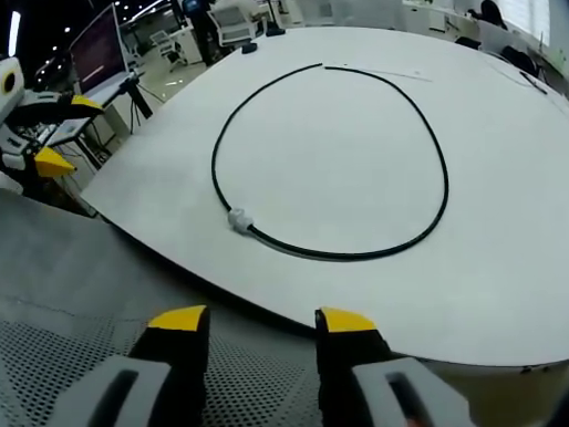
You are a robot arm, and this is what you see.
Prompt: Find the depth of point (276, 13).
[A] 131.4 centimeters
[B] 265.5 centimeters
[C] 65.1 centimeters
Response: [B]

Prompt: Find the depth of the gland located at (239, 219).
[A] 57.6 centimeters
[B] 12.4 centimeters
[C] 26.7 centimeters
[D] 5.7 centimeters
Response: [C]

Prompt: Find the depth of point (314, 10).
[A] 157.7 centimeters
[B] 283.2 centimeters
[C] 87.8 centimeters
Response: [A]

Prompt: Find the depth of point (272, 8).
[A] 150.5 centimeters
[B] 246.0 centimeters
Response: [B]

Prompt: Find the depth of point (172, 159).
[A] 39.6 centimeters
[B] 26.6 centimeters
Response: [A]

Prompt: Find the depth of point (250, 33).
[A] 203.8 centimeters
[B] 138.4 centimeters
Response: [A]

